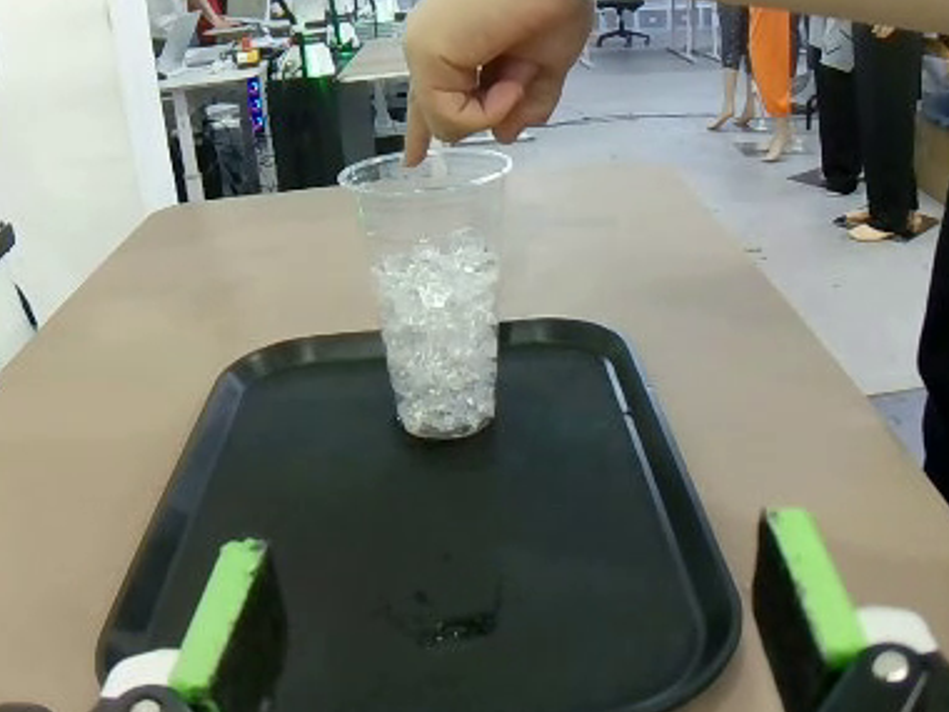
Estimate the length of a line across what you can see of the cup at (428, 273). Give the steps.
Real size ≈ 15.1 cm
Edge pixels: (428, 151), (428, 438)
Size in pixels = 438 - 151 = 287 px
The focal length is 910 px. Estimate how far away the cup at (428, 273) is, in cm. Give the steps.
Distance = focal length · real size / size in pixels = 910 · 15.1 / 287 = 47.9 cm
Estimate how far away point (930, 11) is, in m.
0.298
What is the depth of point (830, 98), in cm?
362.2
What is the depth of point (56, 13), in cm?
183.1
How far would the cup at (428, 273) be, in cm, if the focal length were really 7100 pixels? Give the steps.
Distance = focal length · real size / size in pixels = 7100 · 15.1 / 287 = 373.6 cm
